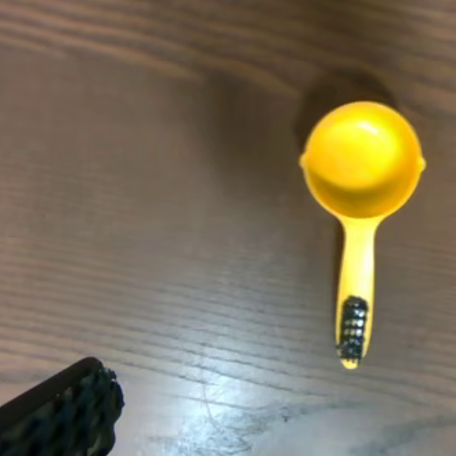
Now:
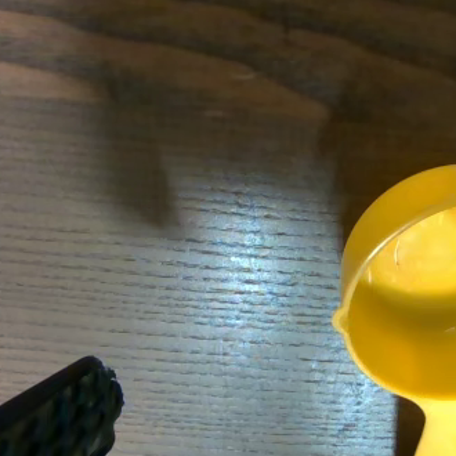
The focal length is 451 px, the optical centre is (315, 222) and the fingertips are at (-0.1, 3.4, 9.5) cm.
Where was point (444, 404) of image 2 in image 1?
[354, 223]
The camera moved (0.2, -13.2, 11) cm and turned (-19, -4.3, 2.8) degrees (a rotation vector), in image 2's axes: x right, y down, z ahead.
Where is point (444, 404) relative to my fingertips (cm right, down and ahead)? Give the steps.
Match in image 1: (354, 223)
Lens distortion: small
Without the rotation = (354, 223) rotated by (19, 4.3, -2.8) degrees = (388, 64)
Shift in y = 64 - 404 = -340 px
Pixels from centre = 64 - 222 = -158 px
Depth = (focal length * move down - pixels from centre * move ahead) / shift = (451 * (-13.2) - (-158) * 11) / (-340) = (-5953.2 - (-1738)) / (-340) = -4215.2 / (-340) = 12.4 cm
Right of the camera = (x - centre x) * depth / focal length = (444 - 315) * 12.4 / 451 = 3.5 cm
Down from the camera = (y - centre y) * depth / focal length = (404 - 222) * 12.4 / 451 = 5.0 cm
Offset = (right, down, depth) - fingertips = (3.5, 5.0, 12.4) - (-0.1, 3.4, 9.5) = (3.6, 1.6, 2.9) cm
Between the fingers? no
